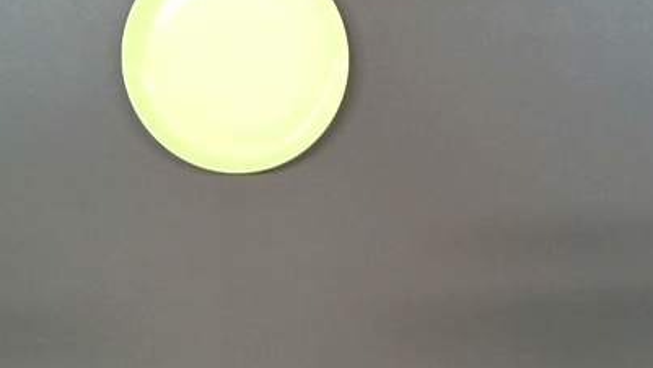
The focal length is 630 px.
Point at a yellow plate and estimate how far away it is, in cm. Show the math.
Position in the image: (233, 35)
Opposite edges: (122, 56), (347, 56)
Size in pixels = 347 - 122 = 225 px
Physical size ~ 18.3 cm
Depth = focal length * physical size / size in pixels = 630 * 18.3 / 225 = 51.2 cm
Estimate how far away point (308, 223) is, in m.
0.551
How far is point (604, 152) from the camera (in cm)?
53.8
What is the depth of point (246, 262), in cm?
55.7
